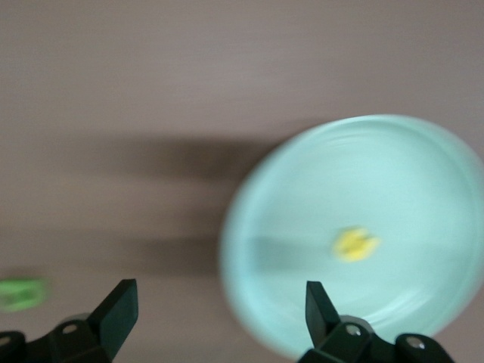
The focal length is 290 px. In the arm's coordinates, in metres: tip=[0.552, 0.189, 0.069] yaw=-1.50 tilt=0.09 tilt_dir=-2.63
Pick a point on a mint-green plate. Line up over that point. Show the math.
Mint-green plate: at (395, 178)
Going straight down, the gripper lands at: (226, 238)
Gap right in the image ≈ 0.133 m
Gap up in the image ≈ 0.049 m
Image right, in the arm's axes = (cos(yaw), sin(yaw)) = (cos(-1.50), sin(-1.50)) = (0.071, -0.997)
Image up, in the arm's axes = (-sin(yaw), cos(yaw)) = (0.997, 0.071)
Move = gap right × image right + gap up × image up = 0.133 × (0.071, -0.997) + 0.049 × (0.997, 0.071) = (0.058, -0.129) m
New position = tip + move = (0.552, 0.189) + (0.058, -0.129) = (0.610, 0.060) m
Distance to move = √(0.058² + (-0.129)²) = 0.141 m
Lined up before the move (within 0.02 m)? 0.141 ≥ 0.02, so no
